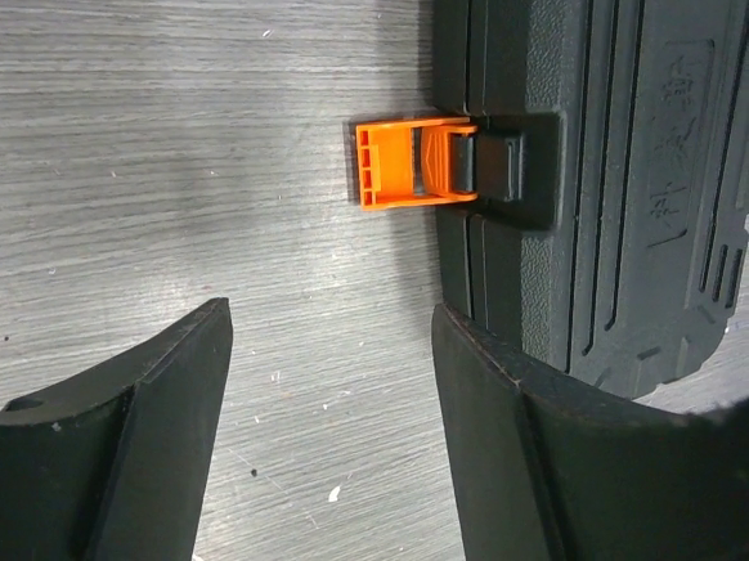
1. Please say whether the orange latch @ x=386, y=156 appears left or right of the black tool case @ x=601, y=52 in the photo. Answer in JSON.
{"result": "left"}
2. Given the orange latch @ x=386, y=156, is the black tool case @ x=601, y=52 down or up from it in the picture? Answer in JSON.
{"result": "up"}
